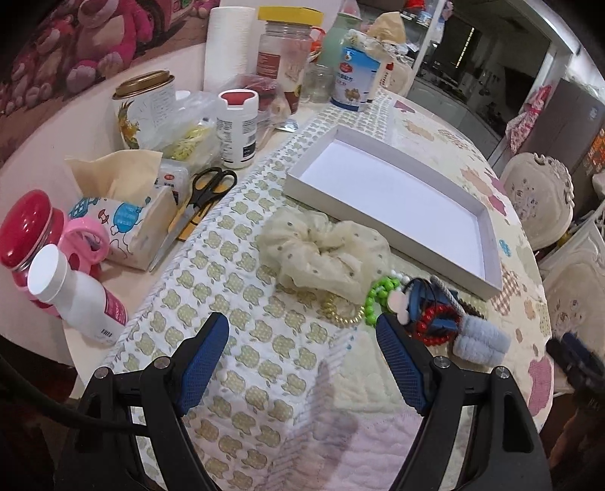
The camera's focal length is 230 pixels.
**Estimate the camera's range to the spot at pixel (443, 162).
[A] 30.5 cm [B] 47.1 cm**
B

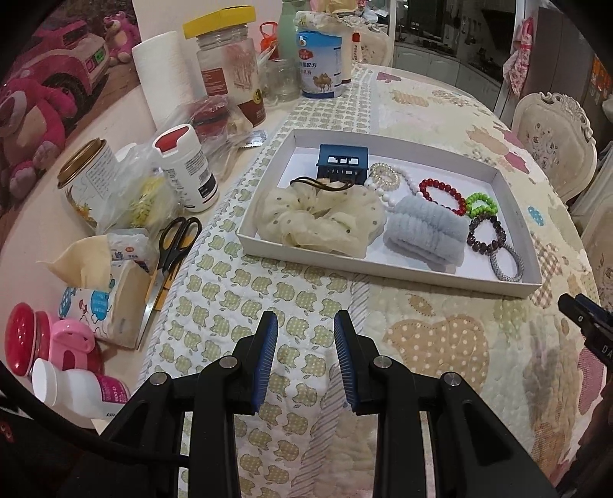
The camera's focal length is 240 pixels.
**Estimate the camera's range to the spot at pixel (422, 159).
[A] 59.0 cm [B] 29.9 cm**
B

